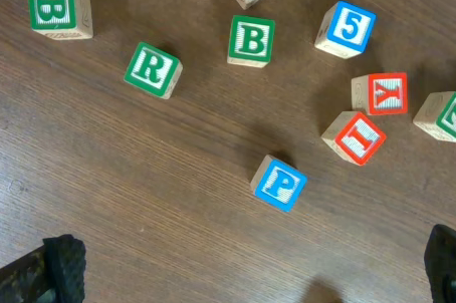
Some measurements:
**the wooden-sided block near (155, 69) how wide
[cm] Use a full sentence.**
The width across the wooden-sided block near (155, 69) works out to 3.3 cm.

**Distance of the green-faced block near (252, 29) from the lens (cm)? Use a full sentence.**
The green-faced block near (252, 29) sits 23.0 cm from the camera.

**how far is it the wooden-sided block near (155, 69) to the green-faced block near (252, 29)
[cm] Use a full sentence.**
As the crow flies, the wooden-sided block near (155, 69) to the green-faced block near (252, 29) is 7.4 cm.

